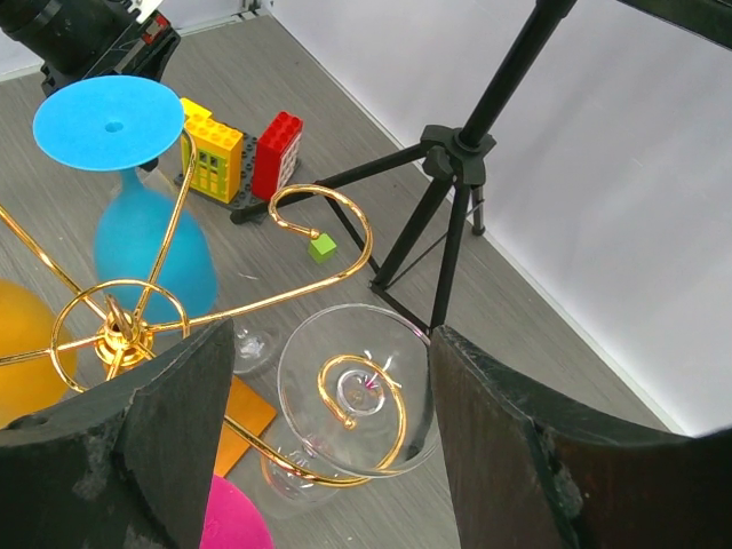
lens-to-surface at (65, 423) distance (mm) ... 70
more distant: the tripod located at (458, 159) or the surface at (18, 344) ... tripod located at (458, 159)
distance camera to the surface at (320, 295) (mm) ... 614
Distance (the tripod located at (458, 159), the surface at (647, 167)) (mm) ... 281
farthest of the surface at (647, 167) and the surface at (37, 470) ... surface at (647, 167)
